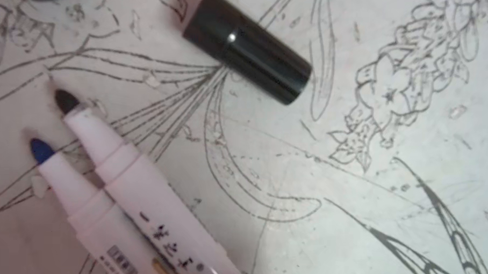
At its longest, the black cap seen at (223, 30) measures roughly 1.3 inches.
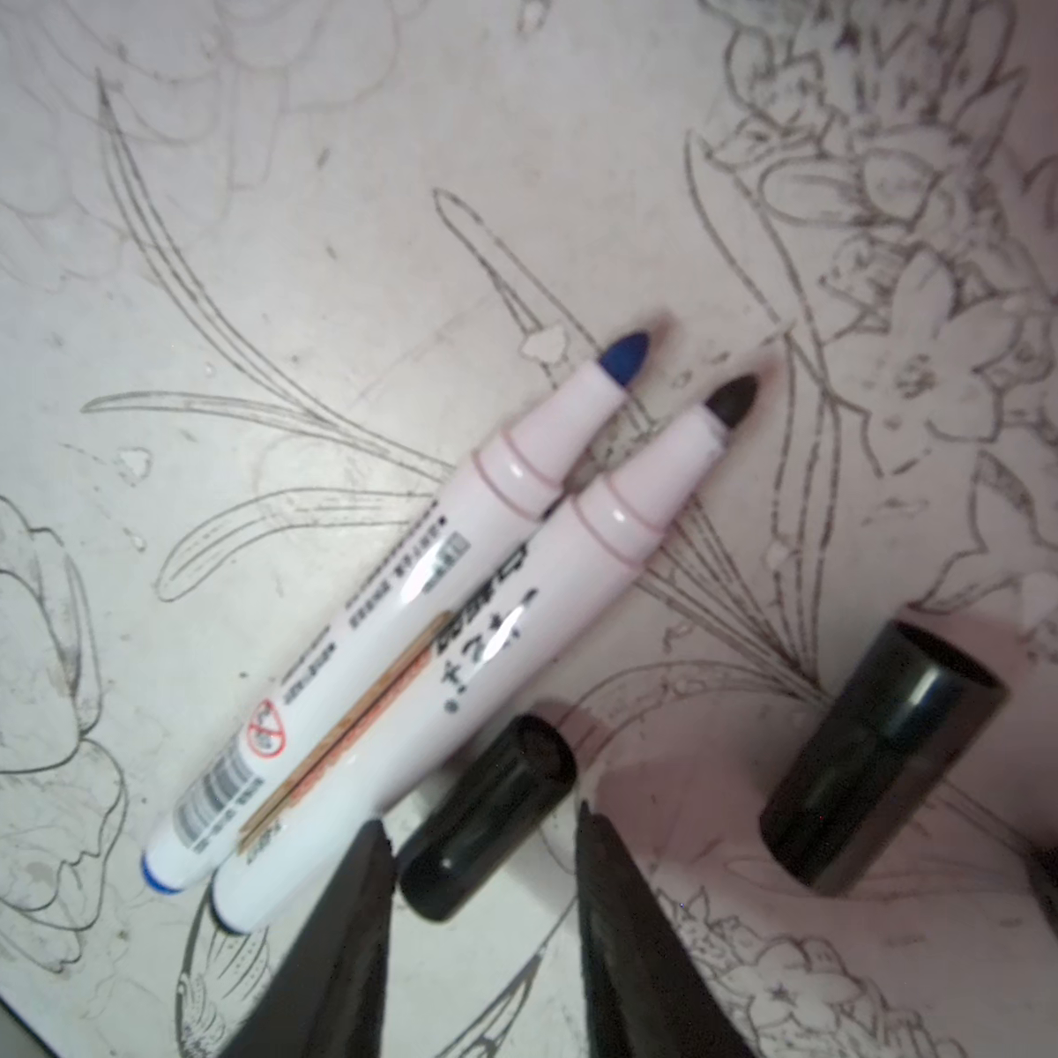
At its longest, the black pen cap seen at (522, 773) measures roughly 1.4 inches.
